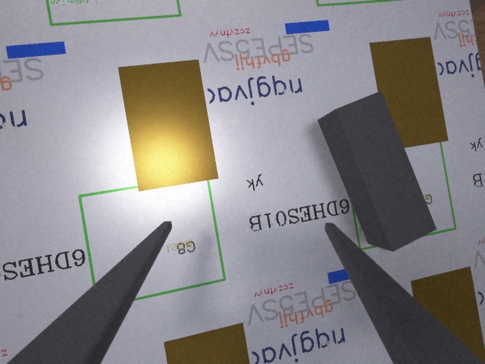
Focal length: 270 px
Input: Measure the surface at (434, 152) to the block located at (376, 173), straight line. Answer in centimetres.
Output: Roughly 12.2 cm in a straight line.
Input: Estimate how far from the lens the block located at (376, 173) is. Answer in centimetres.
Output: The block located at (376, 173) sits about 28.8 cm away.
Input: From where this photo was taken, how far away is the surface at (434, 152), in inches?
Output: I'd say 13.7 in.
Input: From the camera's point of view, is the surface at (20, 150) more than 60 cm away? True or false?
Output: false
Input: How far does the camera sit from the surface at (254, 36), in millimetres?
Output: Around 319 mm.
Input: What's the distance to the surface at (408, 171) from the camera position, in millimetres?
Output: It's about 294 mm away.
